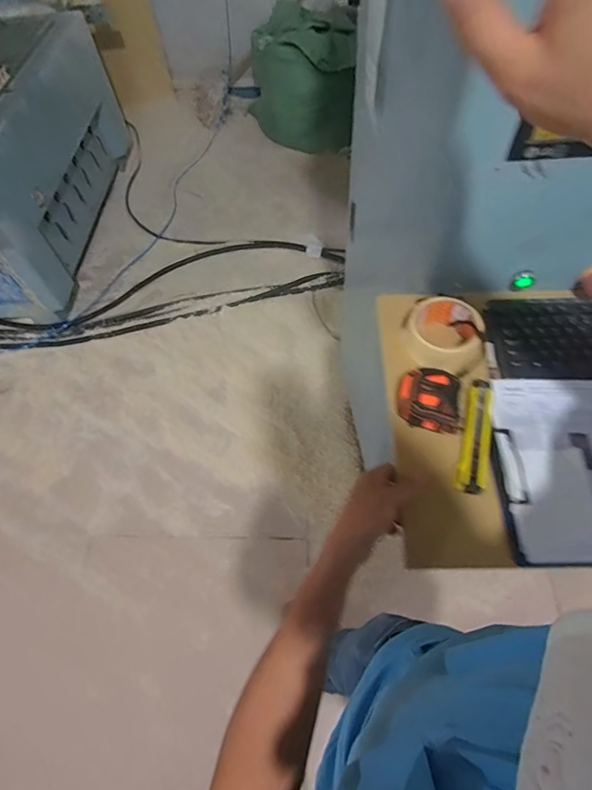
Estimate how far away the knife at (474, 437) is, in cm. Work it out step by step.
Opposite edges: (484, 380), (470, 494)
Actual size across the view ≈ 14.4 cm
Apparent size = √((484 − 470)² + (494 − 380)²) = 115 px
Focal length ≈ 420 px
Depth = focal length × actual size / apparent size = 420 × 14.4 / 115 = 52.6 cm
